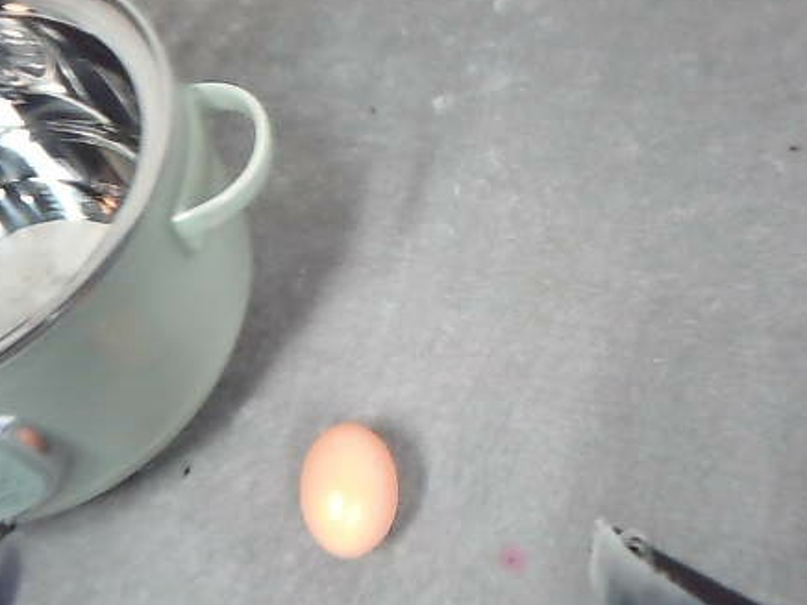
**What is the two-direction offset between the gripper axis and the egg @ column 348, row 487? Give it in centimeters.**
It's 1 centimeter right and 9 centimeters down in the gripper's frame.

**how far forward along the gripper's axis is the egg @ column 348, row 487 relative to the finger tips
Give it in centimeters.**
Something like 20 centimeters.

